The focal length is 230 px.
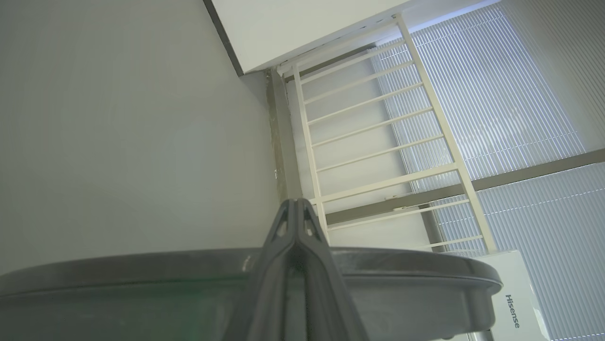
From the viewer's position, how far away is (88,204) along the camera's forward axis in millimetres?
466

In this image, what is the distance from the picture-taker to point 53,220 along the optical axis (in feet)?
1.332

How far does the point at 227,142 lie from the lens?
0.971m

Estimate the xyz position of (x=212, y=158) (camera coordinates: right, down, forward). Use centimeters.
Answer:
(-32.8, -2.2, 85.4)

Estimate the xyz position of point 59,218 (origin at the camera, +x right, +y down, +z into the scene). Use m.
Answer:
(-0.459, 0.101, 0.415)

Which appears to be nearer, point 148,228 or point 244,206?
point 148,228

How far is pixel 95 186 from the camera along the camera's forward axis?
0.487m

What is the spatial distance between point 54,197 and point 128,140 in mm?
211

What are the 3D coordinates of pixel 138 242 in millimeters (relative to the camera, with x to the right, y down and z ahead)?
(-388, 185, 538)

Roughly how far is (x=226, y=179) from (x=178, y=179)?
0.721 ft

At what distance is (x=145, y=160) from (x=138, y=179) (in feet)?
0.186

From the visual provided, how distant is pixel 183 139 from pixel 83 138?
0.937ft

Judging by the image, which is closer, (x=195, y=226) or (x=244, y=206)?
(x=195, y=226)

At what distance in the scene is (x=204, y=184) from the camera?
2.576 feet

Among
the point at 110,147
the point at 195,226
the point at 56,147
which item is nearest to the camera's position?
the point at 56,147

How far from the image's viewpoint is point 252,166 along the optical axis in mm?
1097

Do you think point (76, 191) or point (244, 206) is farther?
point (244, 206)

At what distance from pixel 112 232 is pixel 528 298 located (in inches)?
33.40

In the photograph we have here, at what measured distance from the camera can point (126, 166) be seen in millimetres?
564

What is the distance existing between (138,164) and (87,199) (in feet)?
0.483

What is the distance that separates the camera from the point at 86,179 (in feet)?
1.557

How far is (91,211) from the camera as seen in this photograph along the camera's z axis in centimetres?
46.7

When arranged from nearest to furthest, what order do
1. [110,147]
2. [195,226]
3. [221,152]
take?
1. [110,147]
2. [195,226]
3. [221,152]
